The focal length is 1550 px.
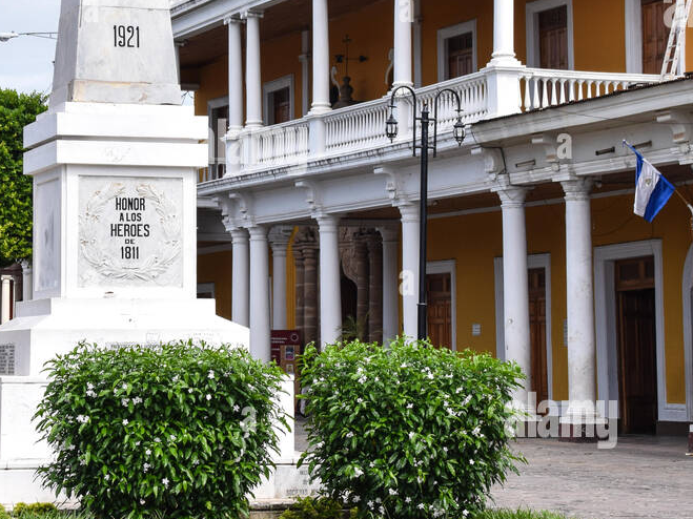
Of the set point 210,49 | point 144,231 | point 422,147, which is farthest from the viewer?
point 210,49

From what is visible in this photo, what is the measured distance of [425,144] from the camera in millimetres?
20982

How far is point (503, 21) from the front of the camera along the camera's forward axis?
2291 centimetres

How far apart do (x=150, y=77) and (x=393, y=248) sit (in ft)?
61.2

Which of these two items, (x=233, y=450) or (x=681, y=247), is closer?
(x=233, y=450)

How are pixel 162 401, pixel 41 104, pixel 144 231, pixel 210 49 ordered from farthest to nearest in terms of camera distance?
1. pixel 210 49
2. pixel 41 104
3. pixel 144 231
4. pixel 162 401

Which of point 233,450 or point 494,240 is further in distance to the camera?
point 494,240

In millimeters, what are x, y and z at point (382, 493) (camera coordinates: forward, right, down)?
(9922, 223, 1481)

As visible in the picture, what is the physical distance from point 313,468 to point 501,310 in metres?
18.0

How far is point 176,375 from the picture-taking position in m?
9.50

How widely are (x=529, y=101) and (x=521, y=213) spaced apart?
5.66 feet

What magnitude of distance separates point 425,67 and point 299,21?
426cm

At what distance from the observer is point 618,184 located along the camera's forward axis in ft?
78.6

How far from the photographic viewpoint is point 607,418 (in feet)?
78.4

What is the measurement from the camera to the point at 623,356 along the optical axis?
83.8 ft

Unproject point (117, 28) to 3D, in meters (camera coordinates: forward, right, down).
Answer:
(11.77, -1.76, -1.77)

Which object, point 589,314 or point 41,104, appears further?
point 41,104

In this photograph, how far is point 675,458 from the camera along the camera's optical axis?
1945 centimetres

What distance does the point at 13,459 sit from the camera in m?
10.8

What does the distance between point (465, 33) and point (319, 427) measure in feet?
62.6

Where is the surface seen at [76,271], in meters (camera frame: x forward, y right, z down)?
(11.41, -2.00, 0.09)

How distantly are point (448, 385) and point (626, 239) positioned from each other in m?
15.5

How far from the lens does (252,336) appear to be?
30266 millimetres
